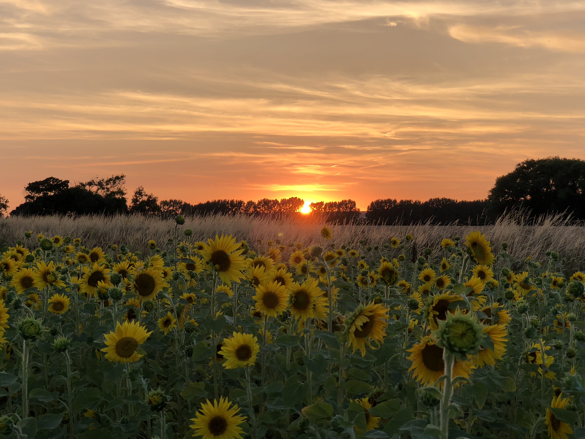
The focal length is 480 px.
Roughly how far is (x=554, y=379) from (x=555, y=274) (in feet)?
13.0

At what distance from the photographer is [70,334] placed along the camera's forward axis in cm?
321

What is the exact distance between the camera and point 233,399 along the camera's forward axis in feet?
9.32

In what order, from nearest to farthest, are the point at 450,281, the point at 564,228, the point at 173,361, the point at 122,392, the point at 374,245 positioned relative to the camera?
the point at 122,392 → the point at 173,361 → the point at 450,281 → the point at 374,245 → the point at 564,228

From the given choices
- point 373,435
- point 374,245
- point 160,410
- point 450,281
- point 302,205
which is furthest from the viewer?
point 302,205

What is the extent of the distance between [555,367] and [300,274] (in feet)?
7.24

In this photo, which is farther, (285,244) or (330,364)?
(285,244)

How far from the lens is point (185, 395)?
105 inches

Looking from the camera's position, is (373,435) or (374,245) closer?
(373,435)

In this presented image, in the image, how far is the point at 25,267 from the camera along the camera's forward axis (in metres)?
5.34

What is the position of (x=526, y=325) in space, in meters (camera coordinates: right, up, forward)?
(2.20, -1.00, 4.51)

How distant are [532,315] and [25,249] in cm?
603

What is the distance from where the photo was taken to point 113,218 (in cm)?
1800

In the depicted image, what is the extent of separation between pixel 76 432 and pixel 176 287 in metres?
2.18

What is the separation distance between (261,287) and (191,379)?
121 cm

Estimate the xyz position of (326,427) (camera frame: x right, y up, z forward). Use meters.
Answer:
(0.18, -1.11, 2.55)

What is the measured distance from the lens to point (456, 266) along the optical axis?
6.43 meters

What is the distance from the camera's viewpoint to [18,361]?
346 centimetres

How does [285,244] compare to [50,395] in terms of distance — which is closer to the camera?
[50,395]

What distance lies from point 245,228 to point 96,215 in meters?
8.46

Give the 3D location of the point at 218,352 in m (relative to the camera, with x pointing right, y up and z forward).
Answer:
(-0.42, -0.75, 2.70)

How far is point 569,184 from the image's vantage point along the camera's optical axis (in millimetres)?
41594

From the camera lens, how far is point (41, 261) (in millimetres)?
5270
